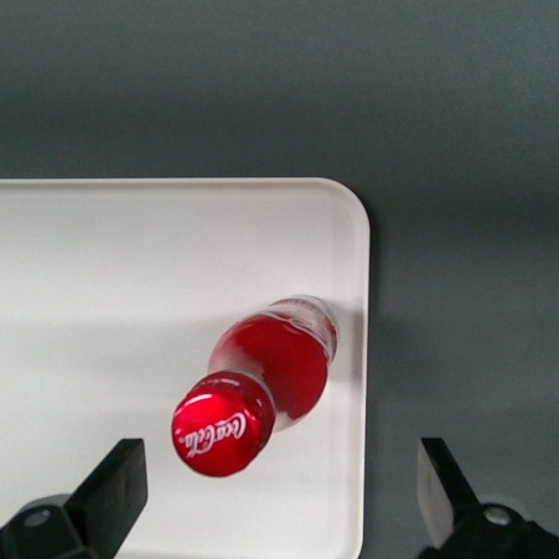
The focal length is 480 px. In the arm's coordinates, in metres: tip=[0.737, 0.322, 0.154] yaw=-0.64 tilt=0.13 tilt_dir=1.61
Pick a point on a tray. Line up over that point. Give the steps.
Tray: pixel (53, 296)
Going straight down, the gripper lands at: (287, 422)
Gap right in the image ≈ -0.183 m
Gap up in the image ≈ 0.043 m
Image right, in the arm's axes = (cos(yaw), sin(yaw)) = (cos(-0.64), sin(-0.64)) = (0.802, -0.597)
Image up, in the arm's axes = (-sin(yaw), cos(yaw)) = (0.597, 0.802)
Move = gap right * image right + gap up * image up = -0.183 * (0.802, -0.597) + 0.043 * (0.597, 0.802) = (-0.121, 0.144) m
New position = tip + move = (0.737, 0.322) + (-0.121, 0.144) = (0.616, 0.466) m
Distance to move = sqrt((-0.121)^2 + 0.144^2) = 0.188 m
Lined up before the move (within 0.02 m)? 0.188 >= 0.02, so no
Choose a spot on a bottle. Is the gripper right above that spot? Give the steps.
Bottle: pixel (255, 387)
Going straight down, the gripper lands at: (287, 422)
Gap right in the image ≈ -0.005 m
Gap up in the image ≈ 0.022 m
Image right, in the arm's axes = (cos(yaw), sin(yaw)) = (cos(-0.64), sin(-0.64)) = (0.802, -0.597)
Image up, in the arm's axes = (-sin(yaw), cos(yaw)) = (0.597, 0.802)
Move = gap right * image right + gap up * image up = -0.005 * (0.802, -0.597) + 0.022 * (0.597, 0.802) = (0.009, 0.021) m
New position = tip + move = (0.737, 0.322) + (0.009, 0.021) = (0.746, 0.343) m
Distance to move = sqrt(0.009^2 + 0.021^2) = 0.023 m
Lined up (within 0.02 m)? 0.023 >= 0.02, so no
